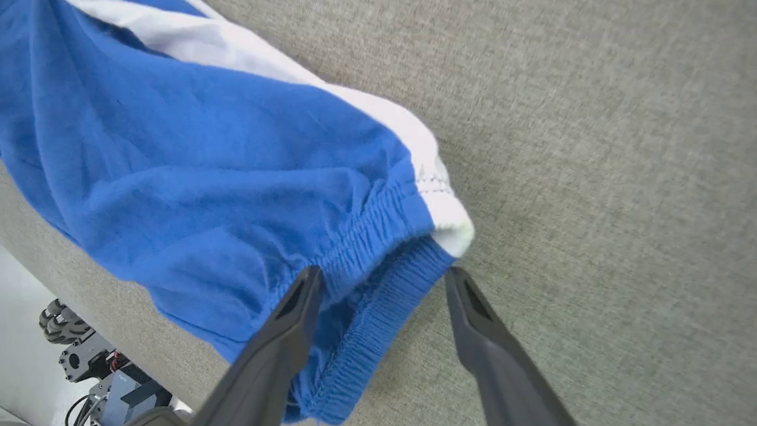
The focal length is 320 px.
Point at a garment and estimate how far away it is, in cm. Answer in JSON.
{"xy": [197, 164], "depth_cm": 14.8}
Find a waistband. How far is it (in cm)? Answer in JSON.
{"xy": [366, 229], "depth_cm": 11.2}
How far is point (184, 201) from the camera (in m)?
0.14
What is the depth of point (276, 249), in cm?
13.4
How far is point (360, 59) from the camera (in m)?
0.14
